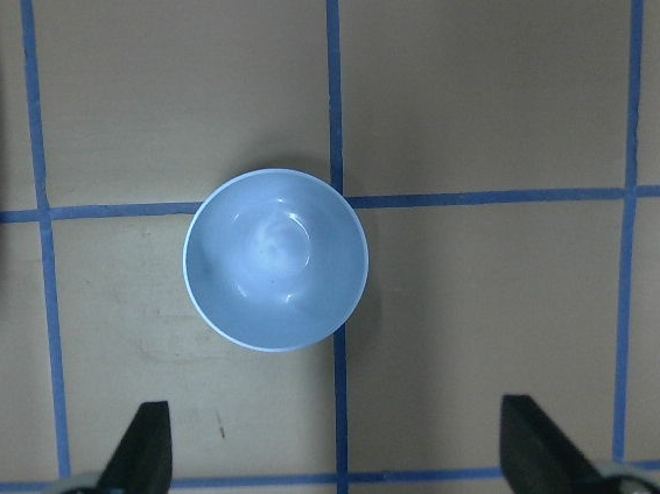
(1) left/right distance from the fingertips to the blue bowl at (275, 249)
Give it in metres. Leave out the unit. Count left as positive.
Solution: +0.026
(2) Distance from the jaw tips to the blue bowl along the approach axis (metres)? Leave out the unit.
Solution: 0.289
